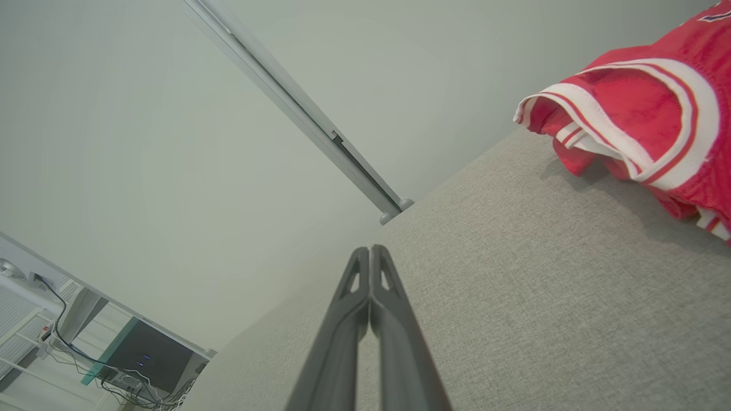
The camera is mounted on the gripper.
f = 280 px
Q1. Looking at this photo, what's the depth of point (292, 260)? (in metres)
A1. 0.918 metres

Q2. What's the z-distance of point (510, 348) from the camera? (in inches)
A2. 7.5 inches

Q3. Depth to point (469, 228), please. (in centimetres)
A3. 30.3 centimetres

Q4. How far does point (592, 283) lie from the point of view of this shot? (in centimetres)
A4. 18.1 centimetres

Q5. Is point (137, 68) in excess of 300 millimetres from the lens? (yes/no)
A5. yes

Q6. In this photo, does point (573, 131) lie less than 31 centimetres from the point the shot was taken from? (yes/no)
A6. yes

